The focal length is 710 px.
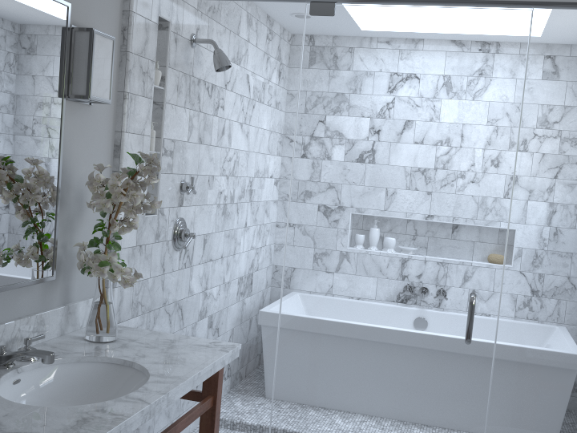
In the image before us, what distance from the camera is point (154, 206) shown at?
2.54 m

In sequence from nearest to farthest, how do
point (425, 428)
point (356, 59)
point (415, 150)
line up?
1. point (425, 428)
2. point (415, 150)
3. point (356, 59)

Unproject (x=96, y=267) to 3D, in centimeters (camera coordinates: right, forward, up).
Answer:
(-68, 253, -18)

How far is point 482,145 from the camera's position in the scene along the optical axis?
701 cm

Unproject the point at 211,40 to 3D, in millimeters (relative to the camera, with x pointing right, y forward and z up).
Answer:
(-717, 6708, 1648)

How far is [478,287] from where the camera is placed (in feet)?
21.2

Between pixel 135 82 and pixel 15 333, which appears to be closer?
pixel 15 333

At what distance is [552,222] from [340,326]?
7.79 ft

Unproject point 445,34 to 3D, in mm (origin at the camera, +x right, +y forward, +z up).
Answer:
(1635, 7449, 1900)

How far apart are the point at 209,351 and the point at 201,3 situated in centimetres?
513

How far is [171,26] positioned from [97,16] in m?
4.14

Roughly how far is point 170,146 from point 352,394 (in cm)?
260

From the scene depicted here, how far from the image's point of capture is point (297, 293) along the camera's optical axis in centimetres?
678

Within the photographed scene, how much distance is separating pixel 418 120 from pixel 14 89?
547cm

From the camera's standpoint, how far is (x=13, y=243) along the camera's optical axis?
231cm

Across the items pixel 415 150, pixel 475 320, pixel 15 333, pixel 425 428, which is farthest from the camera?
pixel 415 150

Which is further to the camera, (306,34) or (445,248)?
(306,34)

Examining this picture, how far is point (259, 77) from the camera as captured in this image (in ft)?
24.0

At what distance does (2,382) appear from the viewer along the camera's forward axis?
213 centimetres

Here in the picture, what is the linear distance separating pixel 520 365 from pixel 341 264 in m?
1.93

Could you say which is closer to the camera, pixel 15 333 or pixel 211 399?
pixel 15 333

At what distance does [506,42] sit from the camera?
24.5ft

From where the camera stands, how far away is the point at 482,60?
24.3ft
